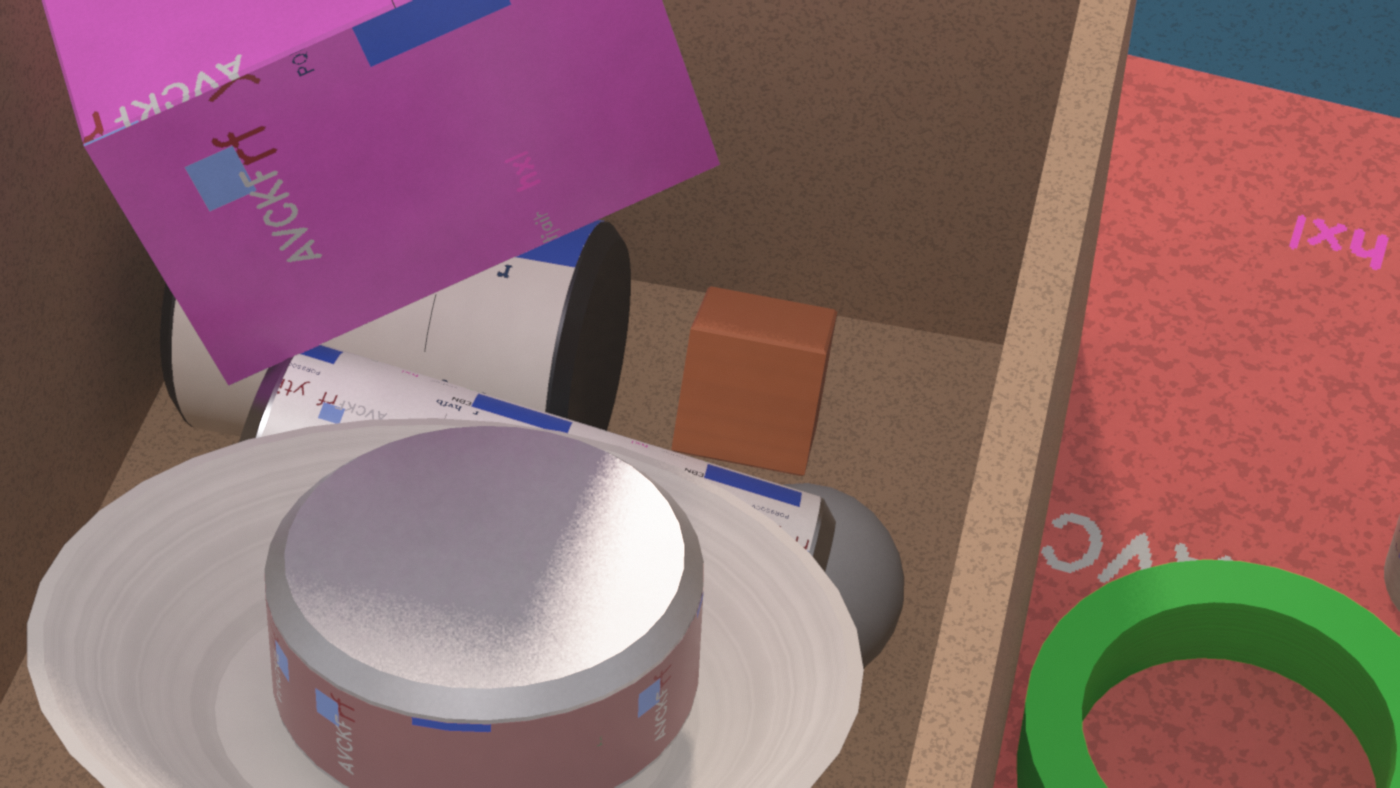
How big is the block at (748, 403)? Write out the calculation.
Actual span ≈ 4.2 cm
Edge pixels: (737, 463), (768, 297)
Span in the image = √((768 - 737)² + (463 - 297)²) = 169 px
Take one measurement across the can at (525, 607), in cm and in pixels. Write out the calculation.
Actual span ≈ 8.3 cm
Edge pixels: (266, 607), (702, 607)
Span in the image = 702 - 266 = 436 px
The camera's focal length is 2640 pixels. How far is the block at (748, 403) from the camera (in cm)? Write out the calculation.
Distance = focal length · actual span / span in the image = 2640 · 4.2 / 169 = 65.6 cm
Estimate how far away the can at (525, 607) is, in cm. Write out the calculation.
Distance = focal length · actual span / span in the image = 2640 · 8.3 / 436 = 50.3 cm
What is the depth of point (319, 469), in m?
0.577
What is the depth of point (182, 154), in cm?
54.9
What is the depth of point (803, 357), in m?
0.600
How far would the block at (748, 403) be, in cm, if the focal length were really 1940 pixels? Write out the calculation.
Distance = focal length · actual span / span in the image = 1940 · 4.2 / 169 = 48.2 cm
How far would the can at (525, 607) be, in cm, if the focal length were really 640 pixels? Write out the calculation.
Distance = focal length · actual span / span in the image = 640 · 8.3 / 436 = 12.2 cm
